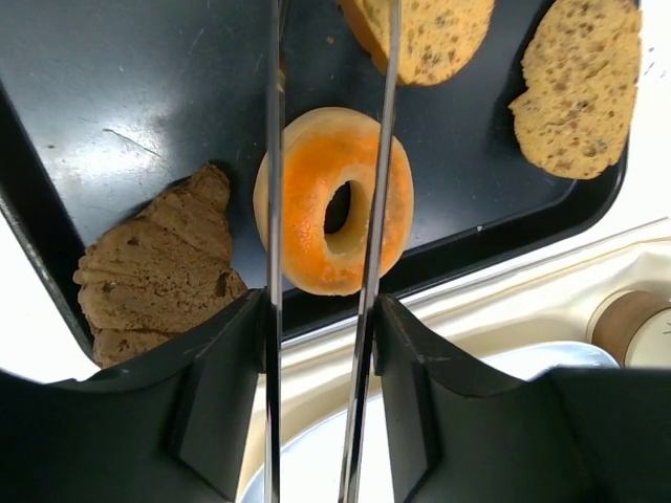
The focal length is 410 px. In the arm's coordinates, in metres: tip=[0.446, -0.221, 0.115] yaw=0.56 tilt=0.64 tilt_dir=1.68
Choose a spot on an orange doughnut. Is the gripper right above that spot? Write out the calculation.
Orange doughnut: pixel (331, 144)
Where the gripper would land: (287, 254)
Gap right in the image ≈ 0.022 m
Gap up in the image ≈ 0.052 m
Image right, in the arm's axes = (cos(yaw), sin(yaw)) = (cos(0.56), sin(0.56)) = (0.847, 0.531)
Image up, in the arm's axes = (-sin(yaw), cos(yaw)) = (-0.531, 0.847)
Move = gap right × image right + gap up × image up = 0.022 × (0.847, 0.531) + 0.052 × (-0.531, 0.847) = (-0.009, 0.056) m
Goal = tip + move = (0.446, -0.221) + (-0.009, 0.056) = (0.437, -0.165) m
Length of the move = √((-0.009)² + 0.056²) = 0.057 m
Lined up (within 0.02 m)? 0.057 ≥ 0.02, so no
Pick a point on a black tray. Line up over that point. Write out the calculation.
Black tray: pixel (129, 91)
Where the gripper would land: (287, 254)
Gap right in the image ≈ -0.066 m
Gap up in the image ≈ 0.076 m
Image right, in the arm's axes = (cos(yaw), sin(yaw)) = (cos(0.56), sin(0.56)) = (0.847, 0.531)
Image up, in the arm's axes = (-sin(yaw), cos(yaw)) = (-0.531, 0.847)
Move = gap right × image right + gap up × image up = -0.066 × (0.847, 0.531) + 0.076 × (-0.531, 0.847) = (-0.096, 0.029) m
Goal = tip + move = (0.446, -0.221) + (-0.096, 0.029) = (0.350, -0.192) m
Length of the move = √((-0.096)² + 0.029²) = 0.100 m
Lined up already (within 0.02 m)? 0.100 ≥ 0.02, so no
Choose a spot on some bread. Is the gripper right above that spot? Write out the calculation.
Bread: pixel (581, 62)
Where the gripper would land: (287, 254)
Gap right in the image ≈ 0.171 m
Gap up in the image ≈ 0.094 m
Image right, in the arm's axes = (cos(yaw), sin(yaw)) = (cos(0.56), sin(0.56)) = (0.847, 0.531)
Image up, in the arm's axes = (-sin(yaw), cos(yaw)) = (-0.531, 0.847)
Move = gap right × image right + gap up × image up = 0.171 × (0.847, 0.531) + 0.094 × (-0.531, 0.847) = (0.095, 0.170) m
Goal = tip + move = (0.446, -0.221) + (0.095, 0.170) = (0.541, -0.051) m
Length of the move = √(0.095² + 0.170²) = 0.195 m
Lined up (within 0.02 m)? 0.195 ≥ 0.02, so no
